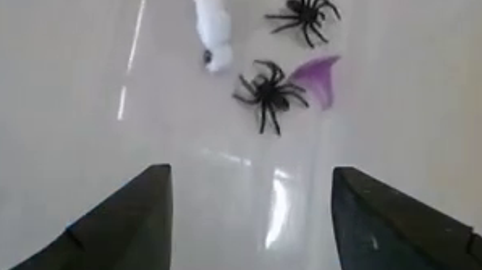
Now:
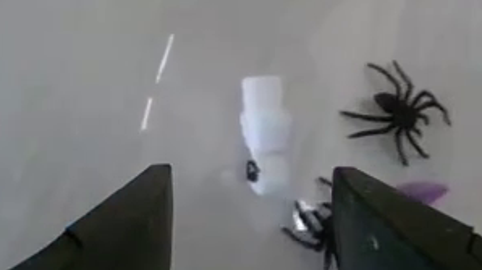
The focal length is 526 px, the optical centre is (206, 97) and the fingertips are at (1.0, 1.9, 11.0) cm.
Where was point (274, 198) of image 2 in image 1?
[223, 73]
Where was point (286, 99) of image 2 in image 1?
[227, 4]
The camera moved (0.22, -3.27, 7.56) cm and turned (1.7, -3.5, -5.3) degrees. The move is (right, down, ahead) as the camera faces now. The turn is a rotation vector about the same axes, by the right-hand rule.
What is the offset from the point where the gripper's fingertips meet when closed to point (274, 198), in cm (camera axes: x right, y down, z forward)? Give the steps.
In image 1: (223, 73)
Lens distortion: small
Without the rotation = (223, 73) rotated by (-1.7, 3.5, 5.3) degrees = (257, 92)
Shift in y = 92 - 198 = -106 px
Pixels from centre = 92 - 97 = -5 px
Depth = (focal length * move down - pixels from centre * move ahead) / shift = (526 * (-3.27) - (-5) * 7.56) / (-106) = (-1720.02 - (-37.8)) / (-106) = -1682.22 / (-106) = 15.9 cm
Right of the camera = (x - centre x) * depth / focal length = (274 - 206) * 15.9 / 526 = 2.1 cm
Down from the camera = (y - centre y) * depth / focal length = (198 - 97) * 15.9 / 526 = 3.1 cm
From the fingertips = (right, down, depth) - fingertips = (2.1, 3.1, 15.9) - (1.0, 1.9, 11.0) = (1.1, 1.2, 4.9) cm
Between the fingers? no
